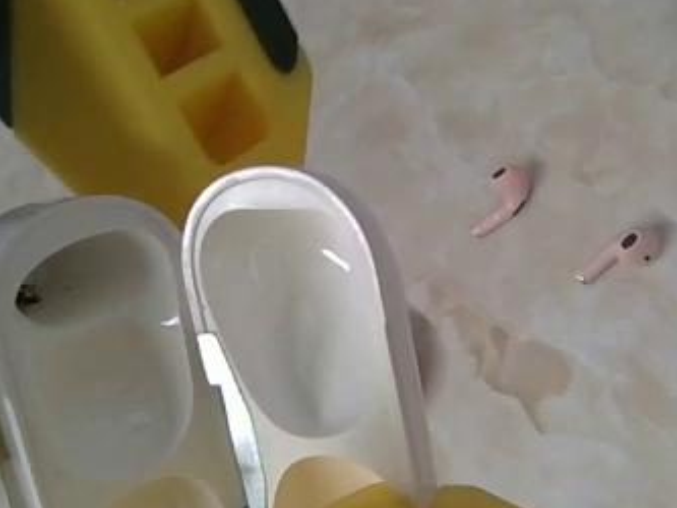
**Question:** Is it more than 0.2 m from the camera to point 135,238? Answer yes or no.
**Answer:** No.

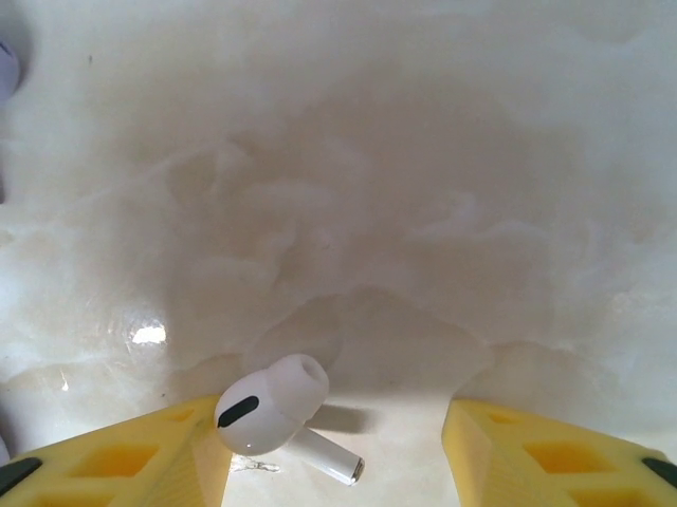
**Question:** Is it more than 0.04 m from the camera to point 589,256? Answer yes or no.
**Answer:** Yes.

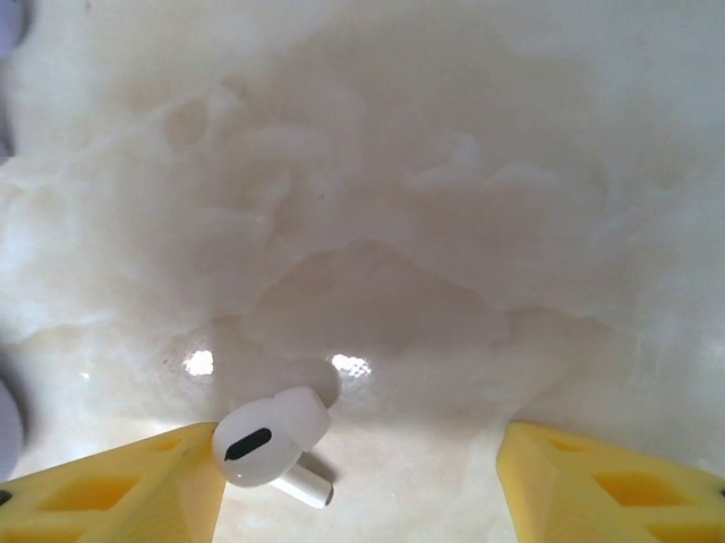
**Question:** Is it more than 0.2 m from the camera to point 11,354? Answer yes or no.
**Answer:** No.

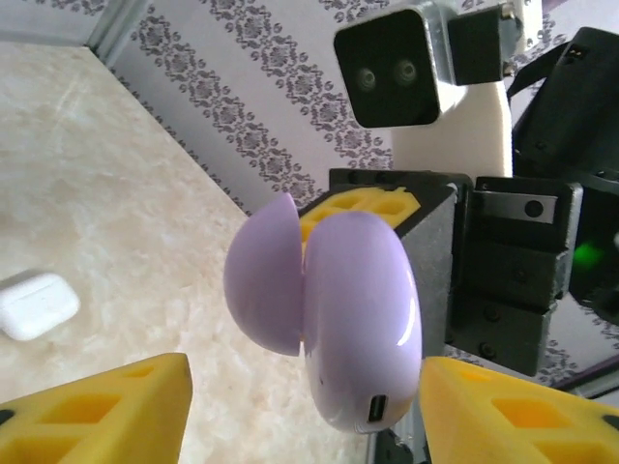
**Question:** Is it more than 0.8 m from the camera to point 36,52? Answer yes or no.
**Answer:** No.

